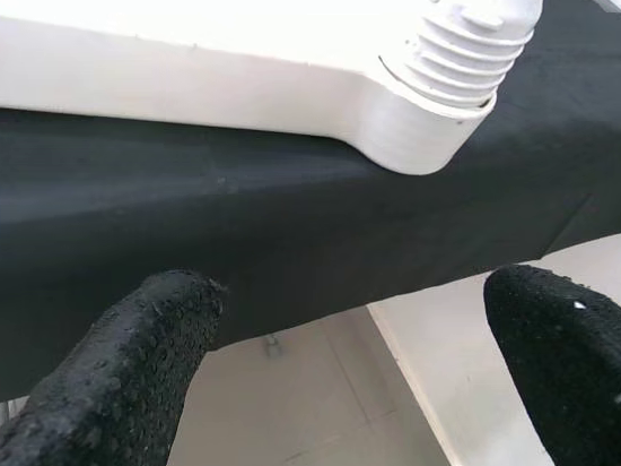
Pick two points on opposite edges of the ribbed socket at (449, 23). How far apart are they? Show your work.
Physical size ≈ 4.5 cm
Edge pixels: (405, 8), (522, 49)
Size in the image = √((522 - 405)² + (49 - 8)²) = 124 px
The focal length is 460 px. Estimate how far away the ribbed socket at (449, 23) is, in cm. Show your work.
Depth = focal length × physical size / size in the image = 460 × 4.5 / 124 = 16.7 cm
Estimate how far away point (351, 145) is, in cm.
21.2
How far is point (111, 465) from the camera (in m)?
0.06
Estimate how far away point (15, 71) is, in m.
0.16
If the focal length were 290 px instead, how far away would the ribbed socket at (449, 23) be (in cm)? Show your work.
Depth = focal length × physical size / size in the image = 290 × 4.5 / 124 = 10.5 cm
